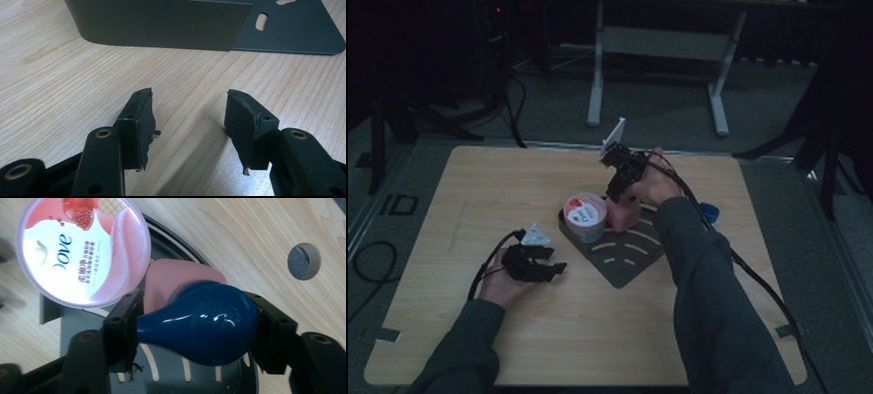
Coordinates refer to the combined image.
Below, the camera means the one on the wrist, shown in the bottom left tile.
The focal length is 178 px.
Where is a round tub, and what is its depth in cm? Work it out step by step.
Position in the image: (83, 251)
Endpoints: (16, 253), (149, 253)
Span in pixels = 149 - 16 = 133 px
True span ≈ 9.5 cm
Distance = focal length · true span / span in pixels = 178 · 9.5 / 133 = 12.7 cm
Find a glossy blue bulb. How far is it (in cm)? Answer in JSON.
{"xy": [201, 328], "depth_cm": 7.6}
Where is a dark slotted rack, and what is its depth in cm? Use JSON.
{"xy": [229, 377], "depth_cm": 23.0}
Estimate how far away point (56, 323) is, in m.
0.201
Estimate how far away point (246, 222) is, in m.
0.222
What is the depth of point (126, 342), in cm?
7.3
